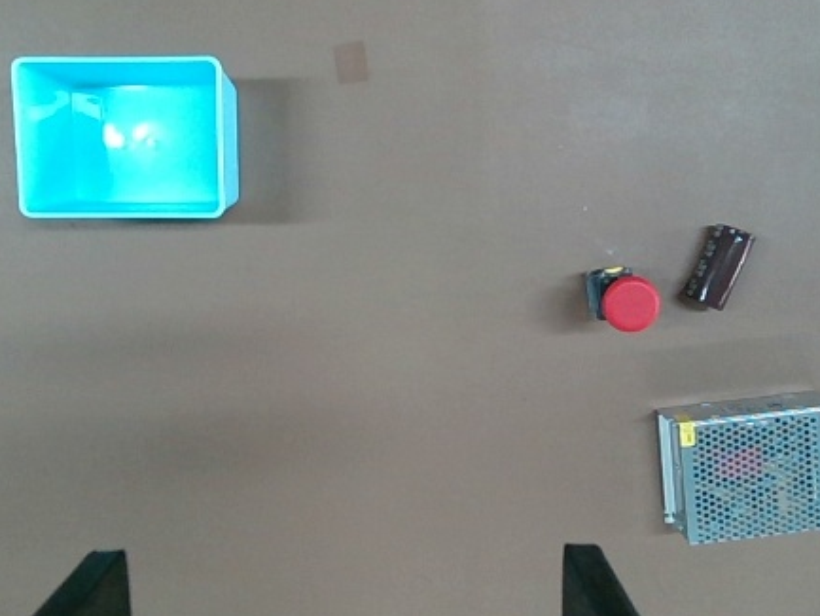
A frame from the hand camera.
Tell me how far the end effector's fingertips are from the red button. Measure in mm. Leave out the unit.
Answer:
381
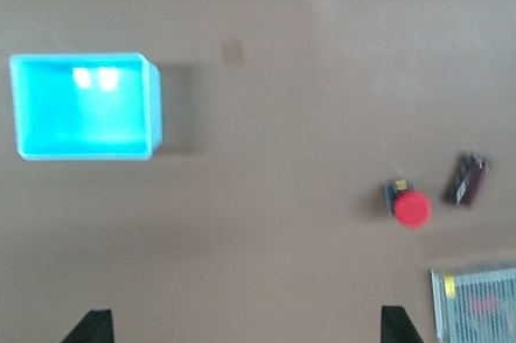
Tell me how far the end effector's fingertips are from the red button. Measure in mm. Leave out the unit.
Answer:
352
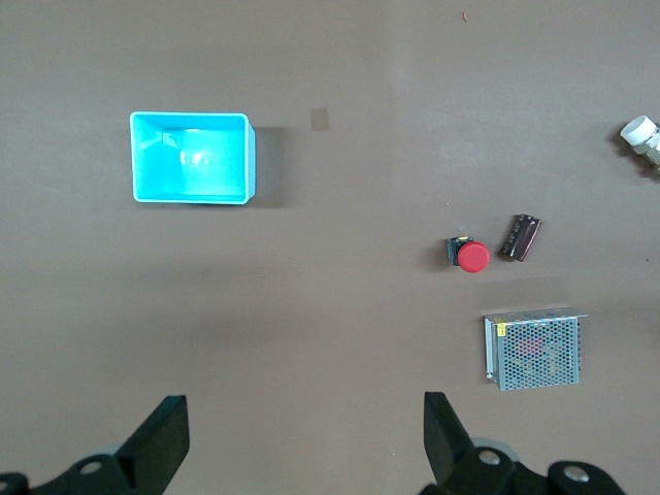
Tell me how far the end effector's fingertips are from the red button. Measure in mm. Leave out the unit.
Answer:
377
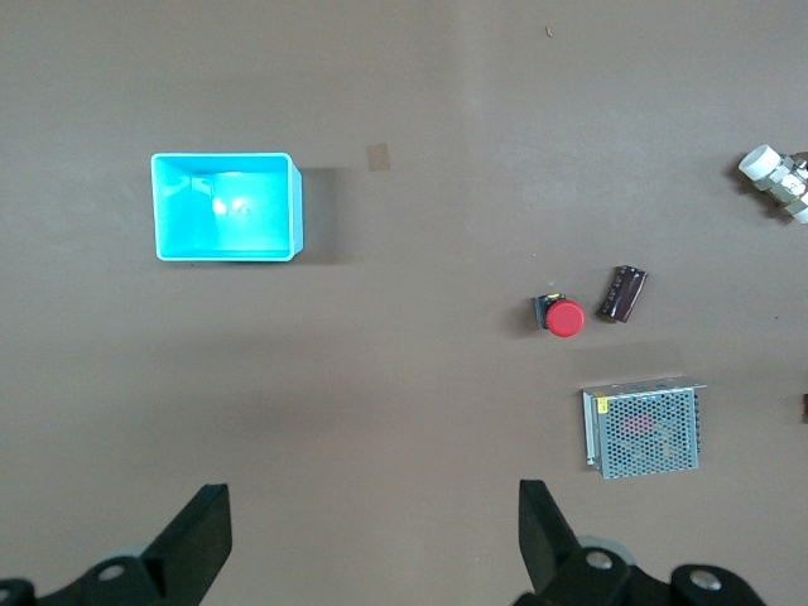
Tell me how far the end effector's fingertips are from the red button. Measure in mm. Leave out the unit.
Answer:
380
